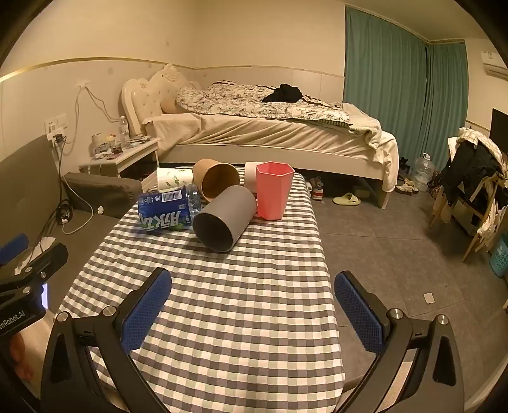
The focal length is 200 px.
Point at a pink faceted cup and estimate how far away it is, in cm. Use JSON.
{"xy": [274, 191], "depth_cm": 32.6}
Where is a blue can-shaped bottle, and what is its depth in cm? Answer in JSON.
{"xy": [168, 213], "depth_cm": 30.0}
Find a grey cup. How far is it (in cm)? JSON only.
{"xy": [224, 218], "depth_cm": 26.0}
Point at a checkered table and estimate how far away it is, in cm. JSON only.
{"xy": [238, 318], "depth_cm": 20.5}
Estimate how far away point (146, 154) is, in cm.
110.7
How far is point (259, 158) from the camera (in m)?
1.27
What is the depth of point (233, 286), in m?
0.24
